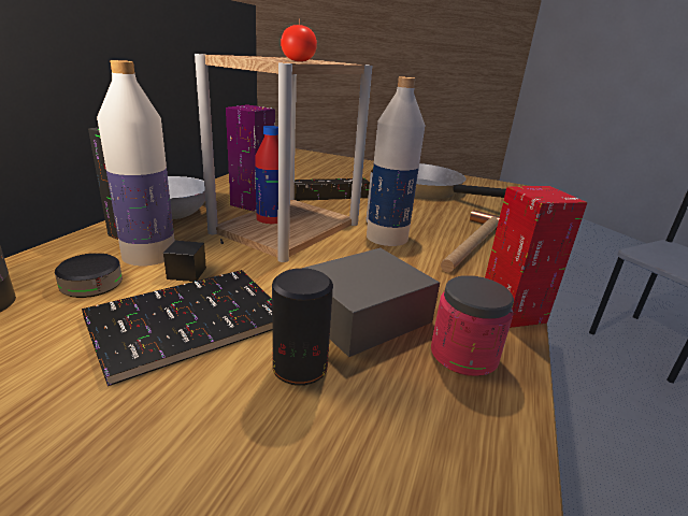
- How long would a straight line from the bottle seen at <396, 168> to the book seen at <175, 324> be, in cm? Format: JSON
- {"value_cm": 46.8}
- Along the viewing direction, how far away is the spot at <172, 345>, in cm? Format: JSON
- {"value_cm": 52.1}
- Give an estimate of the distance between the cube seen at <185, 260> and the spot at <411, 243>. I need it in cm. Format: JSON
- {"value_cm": 44.2}
